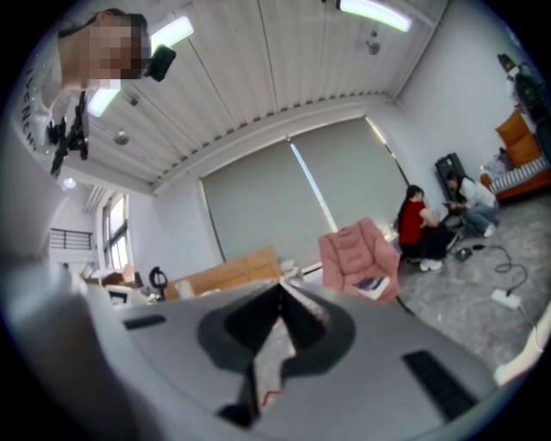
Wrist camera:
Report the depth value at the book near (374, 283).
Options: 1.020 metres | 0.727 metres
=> 0.727 metres
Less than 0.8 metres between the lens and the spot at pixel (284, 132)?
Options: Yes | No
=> No
